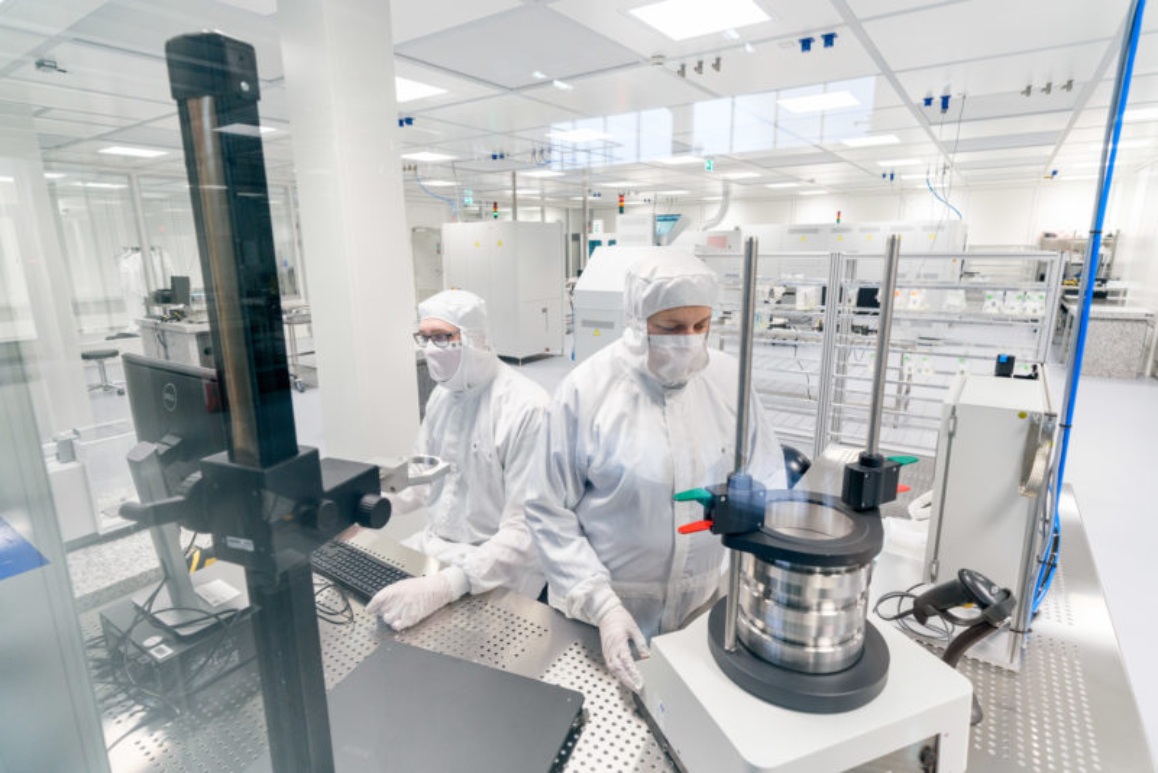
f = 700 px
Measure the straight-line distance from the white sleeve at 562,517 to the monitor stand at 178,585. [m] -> 0.75 m
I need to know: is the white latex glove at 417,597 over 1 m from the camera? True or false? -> true
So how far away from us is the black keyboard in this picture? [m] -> 1.47 m
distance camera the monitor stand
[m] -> 1.11 m
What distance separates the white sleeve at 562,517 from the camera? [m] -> 1.57 m
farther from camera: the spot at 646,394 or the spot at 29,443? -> the spot at 646,394
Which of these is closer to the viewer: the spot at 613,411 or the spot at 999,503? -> the spot at 999,503
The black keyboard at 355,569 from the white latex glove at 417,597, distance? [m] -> 0.23 m
